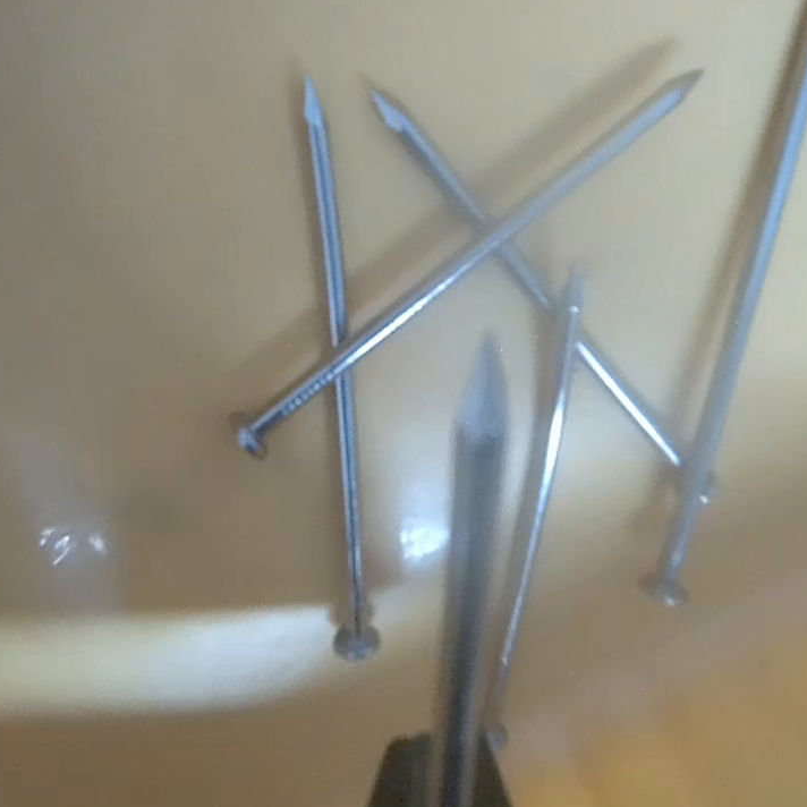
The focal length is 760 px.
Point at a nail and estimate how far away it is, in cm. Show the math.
Location: (664, 100)
Edge pixels: (241, 447), (689, 72)
Span in pixels = √((689 − 241)² + (447 − 72)²) = 584 px
Actual span ≈ 8.0 cm
Depth = focal length × actual span / span in pixels = 760 × 8.0 / 584 = 10.4 cm
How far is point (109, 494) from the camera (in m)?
0.10
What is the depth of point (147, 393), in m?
0.10
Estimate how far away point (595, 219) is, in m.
0.11
